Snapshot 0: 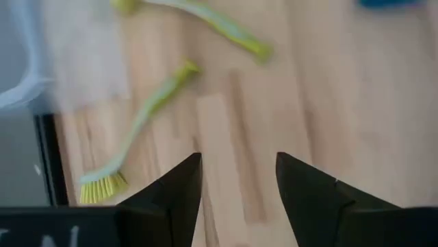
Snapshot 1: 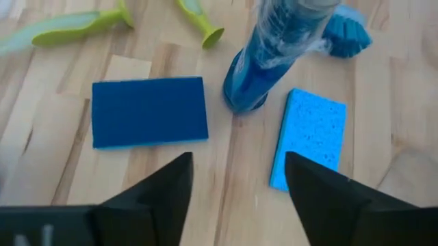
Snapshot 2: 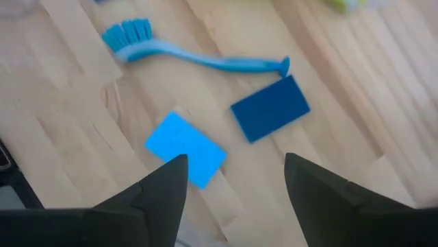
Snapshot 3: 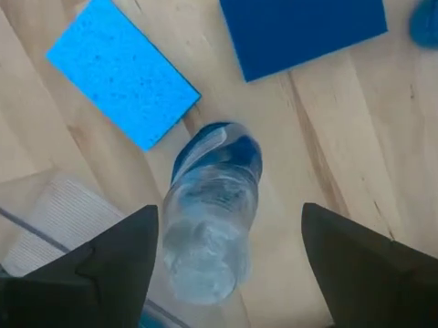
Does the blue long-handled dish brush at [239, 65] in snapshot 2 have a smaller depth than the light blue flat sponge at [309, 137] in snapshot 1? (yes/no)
no

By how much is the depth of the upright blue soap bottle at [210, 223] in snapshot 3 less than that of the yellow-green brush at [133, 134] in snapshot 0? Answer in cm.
21.2

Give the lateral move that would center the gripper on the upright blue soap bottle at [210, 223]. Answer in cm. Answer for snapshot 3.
left 0.8

